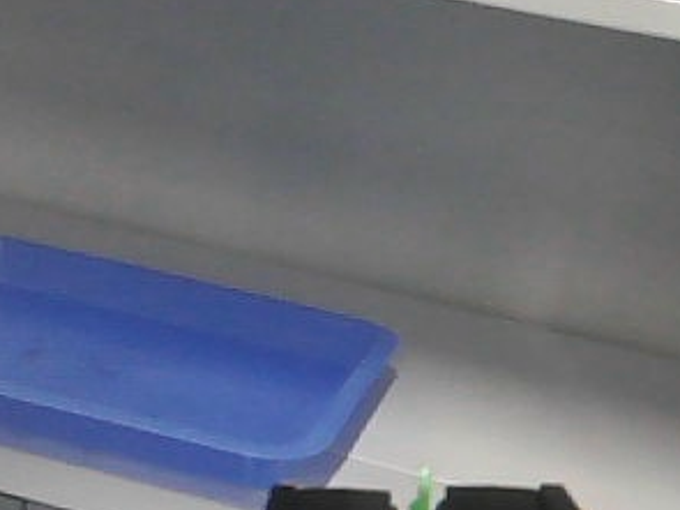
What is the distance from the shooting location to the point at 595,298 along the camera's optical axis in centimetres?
92.2

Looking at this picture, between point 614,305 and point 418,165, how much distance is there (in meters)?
0.201

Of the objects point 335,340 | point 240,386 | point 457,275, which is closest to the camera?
point 240,386

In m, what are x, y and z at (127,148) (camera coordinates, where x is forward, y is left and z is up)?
(1.019, 0.187, 0.094)

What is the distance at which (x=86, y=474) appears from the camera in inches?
23.18

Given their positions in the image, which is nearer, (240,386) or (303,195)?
(240,386)

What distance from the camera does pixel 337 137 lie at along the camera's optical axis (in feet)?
3.159

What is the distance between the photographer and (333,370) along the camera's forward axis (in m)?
0.754

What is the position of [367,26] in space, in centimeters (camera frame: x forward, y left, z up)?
(94.1, -2.4, 19.0)

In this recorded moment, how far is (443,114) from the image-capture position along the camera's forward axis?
3.065 feet

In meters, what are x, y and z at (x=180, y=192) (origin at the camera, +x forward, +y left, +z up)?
(1.011, 0.139, 0.055)

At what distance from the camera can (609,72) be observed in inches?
35.10

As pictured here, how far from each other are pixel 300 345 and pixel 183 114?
0.311 meters

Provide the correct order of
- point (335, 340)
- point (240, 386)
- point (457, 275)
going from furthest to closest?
point (457, 275) > point (335, 340) > point (240, 386)

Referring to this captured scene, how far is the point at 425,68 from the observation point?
932mm

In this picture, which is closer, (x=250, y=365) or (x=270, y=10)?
(x=250, y=365)

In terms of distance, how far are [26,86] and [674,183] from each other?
22.55 inches

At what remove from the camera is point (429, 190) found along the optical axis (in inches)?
37.29

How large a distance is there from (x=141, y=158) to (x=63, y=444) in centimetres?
47.2

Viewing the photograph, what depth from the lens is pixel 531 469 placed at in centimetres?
65.9

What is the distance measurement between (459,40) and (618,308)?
256mm

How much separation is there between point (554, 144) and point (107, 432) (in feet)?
1.593

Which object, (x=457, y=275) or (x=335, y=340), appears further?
(x=457, y=275)
